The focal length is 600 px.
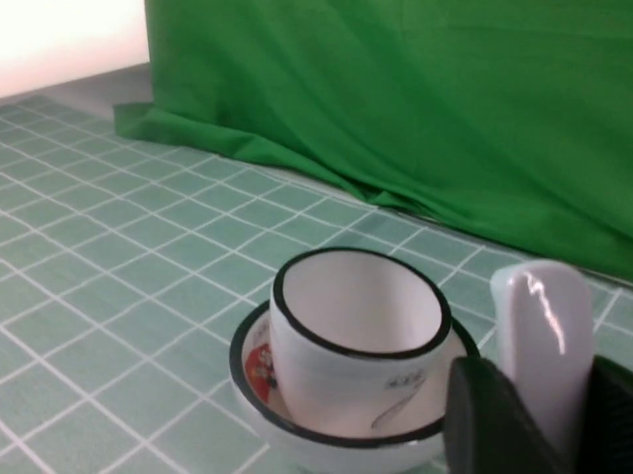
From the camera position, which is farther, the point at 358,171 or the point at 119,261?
the point at 358,171

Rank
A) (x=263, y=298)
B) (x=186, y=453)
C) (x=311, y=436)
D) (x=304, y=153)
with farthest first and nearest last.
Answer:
(x=304, y=153)
(x=263, y=298)
(x=186, y=453)
(x=311, y=436)

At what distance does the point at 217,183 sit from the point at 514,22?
0.272 metres

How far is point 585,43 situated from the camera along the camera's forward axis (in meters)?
0.385

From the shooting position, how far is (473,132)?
448 mm

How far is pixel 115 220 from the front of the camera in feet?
1.561

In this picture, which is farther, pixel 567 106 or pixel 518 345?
pixel 567 106

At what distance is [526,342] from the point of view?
109 mm

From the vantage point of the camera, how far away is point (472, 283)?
0.405 meters

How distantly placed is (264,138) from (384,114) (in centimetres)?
12.8

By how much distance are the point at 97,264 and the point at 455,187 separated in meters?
0.275

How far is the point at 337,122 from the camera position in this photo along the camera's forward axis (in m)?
0.517

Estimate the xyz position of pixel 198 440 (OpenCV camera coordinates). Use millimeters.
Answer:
(-58, 99, 290)

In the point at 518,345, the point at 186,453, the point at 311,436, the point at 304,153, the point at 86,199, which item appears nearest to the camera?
the point at 518,345

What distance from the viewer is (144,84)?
788 millimetres

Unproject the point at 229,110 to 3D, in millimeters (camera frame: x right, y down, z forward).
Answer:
(-86, -126, 593)

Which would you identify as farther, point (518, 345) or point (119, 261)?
point (119, 261)

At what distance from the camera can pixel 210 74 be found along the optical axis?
1.947ft

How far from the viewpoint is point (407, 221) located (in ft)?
1.563

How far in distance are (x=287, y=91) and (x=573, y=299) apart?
0.459m

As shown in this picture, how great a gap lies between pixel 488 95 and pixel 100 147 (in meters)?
0.384

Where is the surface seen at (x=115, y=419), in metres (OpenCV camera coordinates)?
(-0.102, 0.093, 0.302)

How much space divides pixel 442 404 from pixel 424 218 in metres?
0.253
